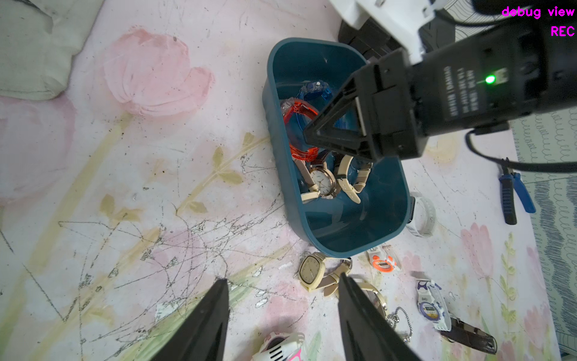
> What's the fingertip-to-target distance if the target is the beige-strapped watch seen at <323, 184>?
179 mm.
